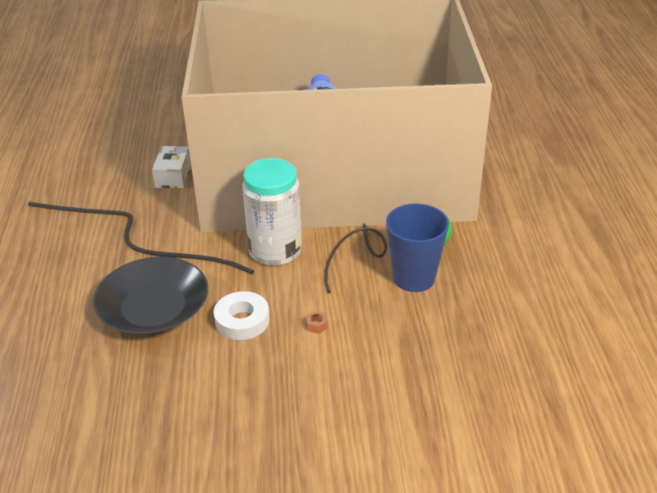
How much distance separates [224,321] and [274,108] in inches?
11.18

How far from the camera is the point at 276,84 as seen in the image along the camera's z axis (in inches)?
56.65

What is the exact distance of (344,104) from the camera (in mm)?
1134

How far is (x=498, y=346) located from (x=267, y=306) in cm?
29.2

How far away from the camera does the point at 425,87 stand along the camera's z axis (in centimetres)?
112.5

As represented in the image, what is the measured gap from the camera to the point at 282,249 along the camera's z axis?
117.2 cm

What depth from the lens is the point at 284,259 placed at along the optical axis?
118.4cm

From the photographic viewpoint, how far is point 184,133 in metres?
1.465

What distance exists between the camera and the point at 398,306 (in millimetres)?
1128

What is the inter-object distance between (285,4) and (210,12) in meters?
0.117

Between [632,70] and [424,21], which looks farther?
[632,70]

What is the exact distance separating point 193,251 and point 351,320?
262mm

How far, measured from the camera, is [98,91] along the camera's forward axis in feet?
5.192

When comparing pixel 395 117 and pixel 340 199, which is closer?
pixel 395 117

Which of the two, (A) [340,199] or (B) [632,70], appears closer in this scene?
(A) [340,199]

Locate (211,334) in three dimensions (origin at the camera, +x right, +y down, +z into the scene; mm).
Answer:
(-147, 111, 1093)

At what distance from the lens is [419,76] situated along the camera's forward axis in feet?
4.726

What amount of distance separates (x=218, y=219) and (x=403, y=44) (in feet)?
1.414

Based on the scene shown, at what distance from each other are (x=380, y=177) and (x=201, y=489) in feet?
1.645

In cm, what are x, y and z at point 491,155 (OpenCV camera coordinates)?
(26.1, -14.5, 139.6)

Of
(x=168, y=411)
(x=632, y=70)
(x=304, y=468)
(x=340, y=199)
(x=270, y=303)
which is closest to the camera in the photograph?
(x=304, y=468)

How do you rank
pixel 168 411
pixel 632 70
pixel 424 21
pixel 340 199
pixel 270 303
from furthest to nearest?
pixel 632 70
pixel 424 21
pixel 340 199
pixel 270 303
pixel 168 411

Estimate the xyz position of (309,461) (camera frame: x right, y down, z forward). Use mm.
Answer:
(-21, 232, 941)
